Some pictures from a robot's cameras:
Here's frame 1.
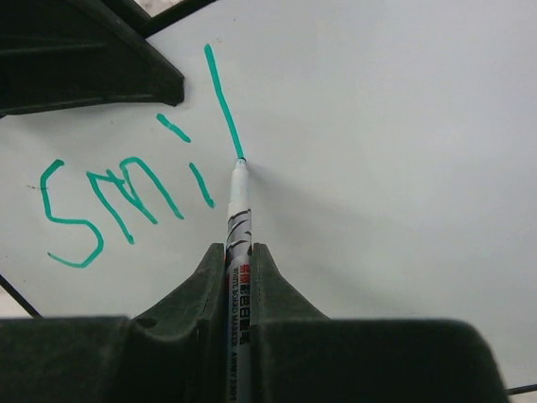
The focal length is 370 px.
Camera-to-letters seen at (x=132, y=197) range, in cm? 18.9 centimetres
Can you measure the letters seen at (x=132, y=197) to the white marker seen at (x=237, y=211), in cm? 6.8 centimetres
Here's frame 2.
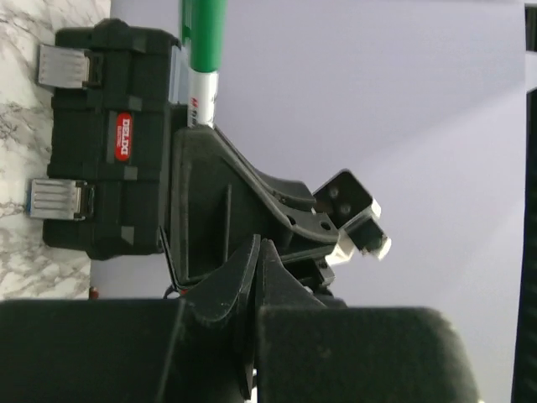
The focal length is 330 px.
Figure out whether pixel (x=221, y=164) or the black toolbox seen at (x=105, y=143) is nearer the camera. Pixel (x=221, y=164)
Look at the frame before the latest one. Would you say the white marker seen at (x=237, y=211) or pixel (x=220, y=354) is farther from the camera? The white marker seen at (x=237, y=211)
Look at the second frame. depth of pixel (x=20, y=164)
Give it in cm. 51.5 centimetres
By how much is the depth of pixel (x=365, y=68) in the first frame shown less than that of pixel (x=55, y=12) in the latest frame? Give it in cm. 41.7 centimetres
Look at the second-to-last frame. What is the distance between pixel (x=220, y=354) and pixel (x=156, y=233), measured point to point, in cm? 11.5 centimetres
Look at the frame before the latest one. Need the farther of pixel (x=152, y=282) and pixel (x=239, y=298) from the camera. Pixel (x=152, y=282)
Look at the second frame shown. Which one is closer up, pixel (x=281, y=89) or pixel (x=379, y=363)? Pixel (x=379, y=363)
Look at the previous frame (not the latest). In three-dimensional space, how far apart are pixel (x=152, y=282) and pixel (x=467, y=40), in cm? 19.8 centimetres
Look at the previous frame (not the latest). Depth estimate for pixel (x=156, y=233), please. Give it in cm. 20.0 centimetres
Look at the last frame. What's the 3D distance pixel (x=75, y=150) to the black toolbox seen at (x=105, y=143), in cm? 6.2 centimetres
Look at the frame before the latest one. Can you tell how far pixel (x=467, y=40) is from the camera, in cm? 14.9 centimetres
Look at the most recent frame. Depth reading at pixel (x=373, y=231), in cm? 24.5 centimetres
